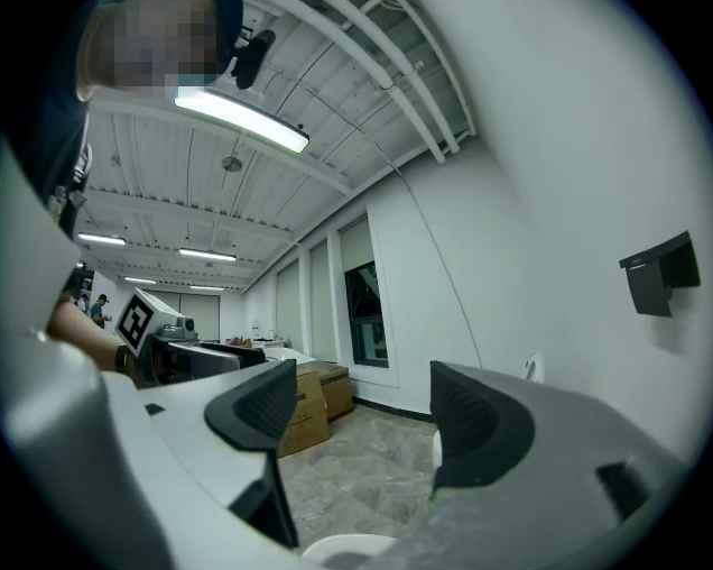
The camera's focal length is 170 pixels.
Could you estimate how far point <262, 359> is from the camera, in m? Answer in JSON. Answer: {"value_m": 0.23}
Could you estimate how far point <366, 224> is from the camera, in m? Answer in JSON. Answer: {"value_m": 2.39}
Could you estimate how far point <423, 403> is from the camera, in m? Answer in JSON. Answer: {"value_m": 1.40}
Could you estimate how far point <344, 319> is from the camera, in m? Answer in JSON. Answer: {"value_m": 2.47}
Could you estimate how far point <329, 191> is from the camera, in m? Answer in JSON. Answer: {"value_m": 2.26}
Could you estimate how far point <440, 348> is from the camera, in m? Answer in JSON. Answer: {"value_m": 1.38}
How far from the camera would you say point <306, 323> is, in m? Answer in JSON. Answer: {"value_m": 3.01}
